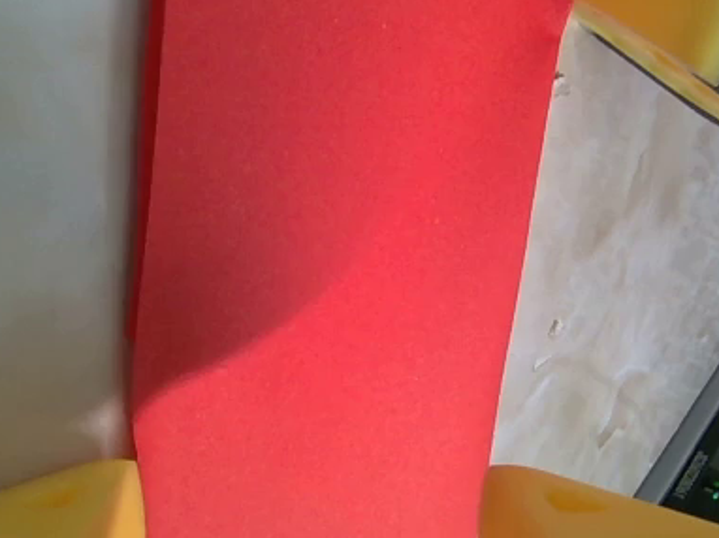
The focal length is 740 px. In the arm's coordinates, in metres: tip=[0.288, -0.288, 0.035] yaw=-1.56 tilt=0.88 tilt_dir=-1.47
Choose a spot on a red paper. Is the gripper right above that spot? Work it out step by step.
Red paper: at (362, 23)
Spot straight below the gripper: (212, 439)
Offset right in the image ≈ 0.029 m
Offset up in the image ≈ 0.055 m
Image right, in the arm's axes = (cos(yaw), sin(yaw)) = (cos(-1.56), sin(-1.56)) = (0.011, -1.000)
Image up, in the arm's axes = (-sin(yaw), cos(yaw)) = (1.000, 0.011)
Move = offset right * image right + offset up * image up = 0.029 * (0.011, -1.000) + 0.055 * (1.000, 0.011) = (0.055, -0.028) m
New position = tip + move = (0.288, -0.288) + (0.055, -0.028) = (0.343, -0.316) m
Length of the move = sqrt(0.055^2 + (-0.028)^2) = 0.062 m
Lined up (within 0.02 m)? 0.062 >= 0.02, so no
